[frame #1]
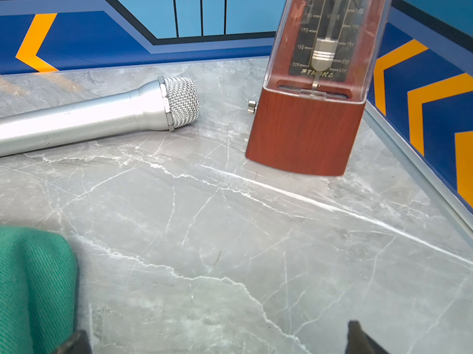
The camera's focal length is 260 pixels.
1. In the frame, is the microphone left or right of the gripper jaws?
Left.
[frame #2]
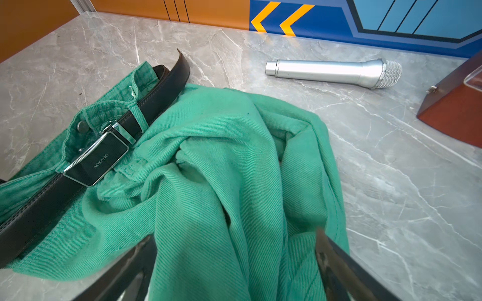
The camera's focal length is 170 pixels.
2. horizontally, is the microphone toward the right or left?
Right.
